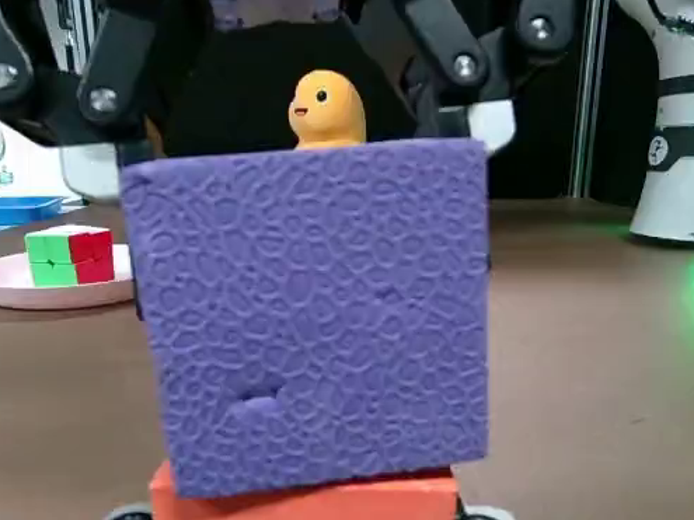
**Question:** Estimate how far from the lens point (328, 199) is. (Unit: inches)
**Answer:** Around 3.2 in.

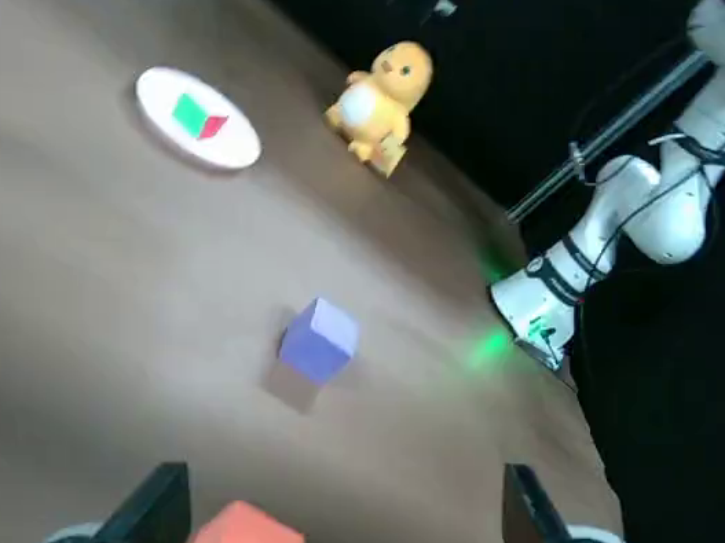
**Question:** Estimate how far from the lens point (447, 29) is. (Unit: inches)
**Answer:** Around 57.3 in.

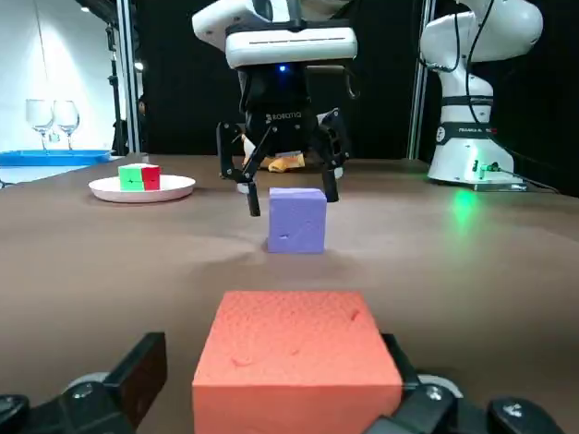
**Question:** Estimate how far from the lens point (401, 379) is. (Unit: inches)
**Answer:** Around 4.1 in.

